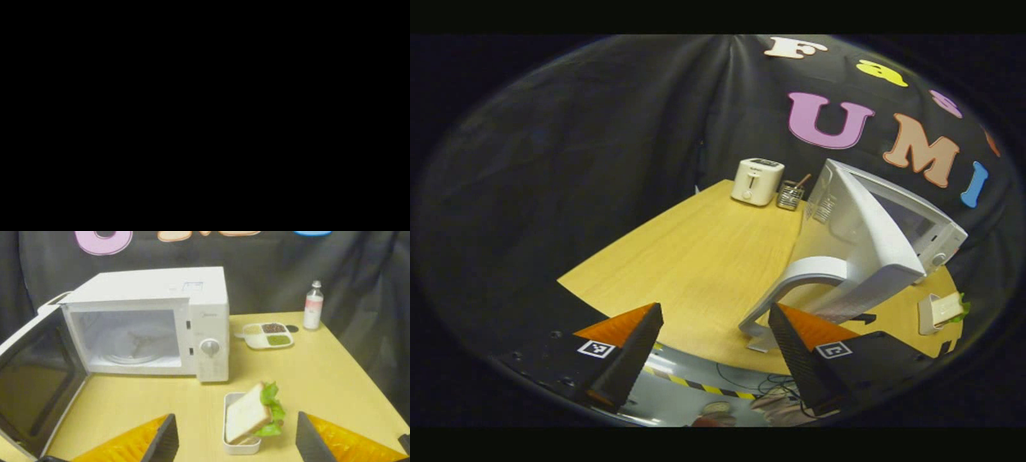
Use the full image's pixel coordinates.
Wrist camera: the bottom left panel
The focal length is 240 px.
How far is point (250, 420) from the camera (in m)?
0.386
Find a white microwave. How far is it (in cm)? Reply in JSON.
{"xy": [153, 320], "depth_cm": 78.4}
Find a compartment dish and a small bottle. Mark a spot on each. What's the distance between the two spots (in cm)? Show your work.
Compartment dish: pixel (267, 335), depth ≈ 79.6 cm
Small bottle: pixel (313, 308), depth ≈ 80.0 cm
Offset in the image plane ≈ 19.3 cm
Depth offset = 80.0 − 79.6 = 0.4 cm
Distance = √(offset in the image plane² + depth offset²) = √(19.3² + 0.4²) = 19.3 cm
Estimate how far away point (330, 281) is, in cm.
90.9
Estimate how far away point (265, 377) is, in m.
0.609
